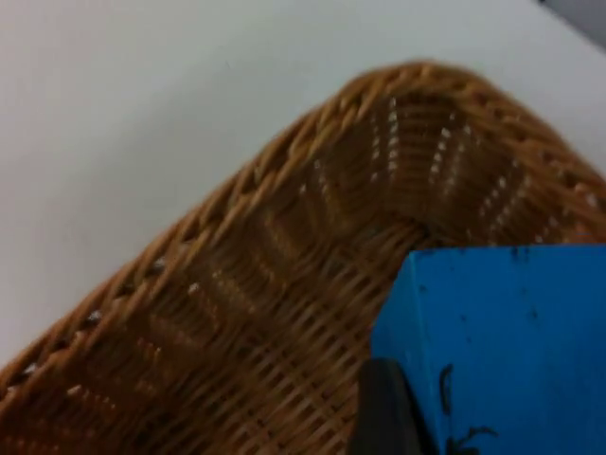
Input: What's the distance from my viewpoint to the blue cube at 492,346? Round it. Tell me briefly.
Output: Maybe 0.09 metres.
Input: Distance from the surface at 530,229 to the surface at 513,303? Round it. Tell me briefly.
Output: About 0.11 metres, straight-line.
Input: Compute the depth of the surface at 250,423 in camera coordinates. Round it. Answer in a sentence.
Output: It's 0.22 metres away.
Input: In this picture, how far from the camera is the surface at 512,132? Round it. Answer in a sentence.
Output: It's 0.19 metres away.
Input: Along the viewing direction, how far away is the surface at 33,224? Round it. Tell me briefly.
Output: 0.26 metres.
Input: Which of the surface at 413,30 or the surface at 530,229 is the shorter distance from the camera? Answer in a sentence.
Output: It's the surface at 530,229.
